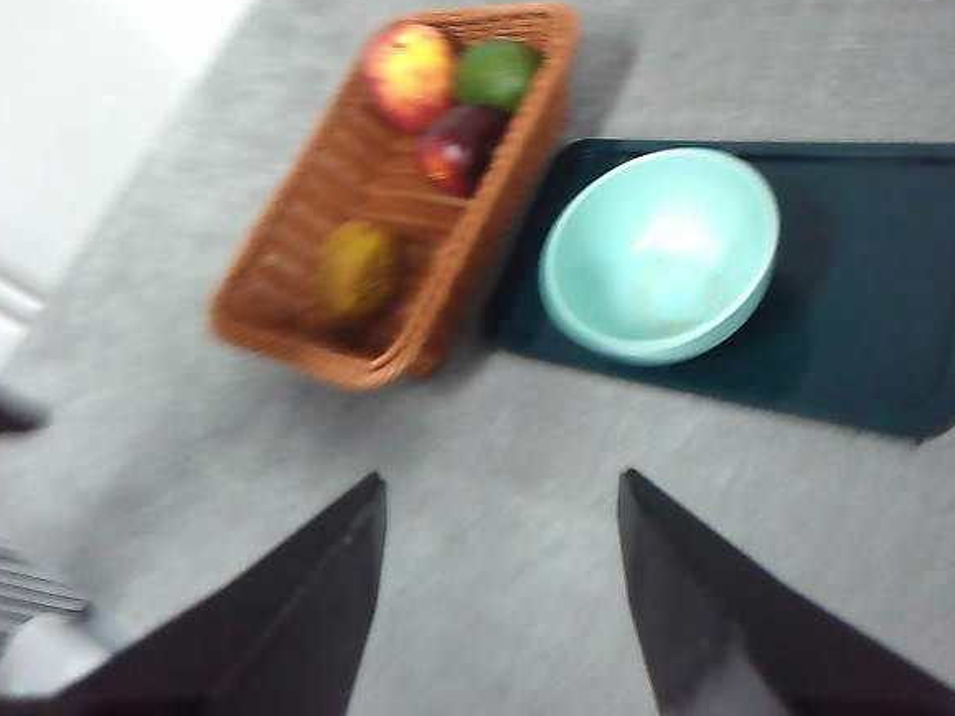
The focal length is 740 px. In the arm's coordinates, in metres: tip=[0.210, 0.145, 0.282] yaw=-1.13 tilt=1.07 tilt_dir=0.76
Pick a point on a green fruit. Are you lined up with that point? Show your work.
Green fruit: pixel (493, 73)
Going straight down, the gripper lands at: (806, 708)
Offset right in the picture: about -0.099 m
Offset up in the picture: about 0.375 m
Picture right, in the arm's axes = (cos(yaw), sin(yaw)) = (cos(-1.13), sin(-1.13)) = (0.427, -0.904)
Picture up, in the arm's axes = (-sin(yaw), cos(yaw)) = (0.904, 0.427)
Move = offset right * picture right + offset up * picture up = -0.099 * (0.427, -0.904) + 0.375 * (0.904, 0.427) = (0.297, 0.250) m
Goal = tip + move = (0.210, 0.145) + (0.297, 0.250) = (0.507, 0.395) m
Length of the move = sqrt(0.297^2 + 0.250^2) = 0.388 m
Lined up (within 0.02 m)? 0.388 >= 0.02, so no
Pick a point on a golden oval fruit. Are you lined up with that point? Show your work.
Golden oval fruit: pixel (358, 266)
Going straight down, the gripper lands at: (806, 708)
Offset right in the picture: about -0.205 m
Offset up in the picture: about 0.257 m
Picture right, in the arm's axes = (cos(yaw), sin(yaw)) = (cos(-1.13), sin(-1.13)) = (0.427, -0.904)
Picture up, in the arm's axes = (-sin(yaw), cos(yaw)) = (0.904, 0.427)
Move = offset right * picture right + offset up * picture up = -0.205 * (0.427, -0.904) + 0.257 * (0.904, 0.427) = (0.145, 0.295) m
Goal = tip + move = (0.210, 0.145) + (0.145, 0.295) = (0.355, 0.440) m
Length of the move = sqrt(0.145^2 + 0.295^2) = 0.329 m
Lined up (within 0.02 m)? 0.329 >= 0.02, so no
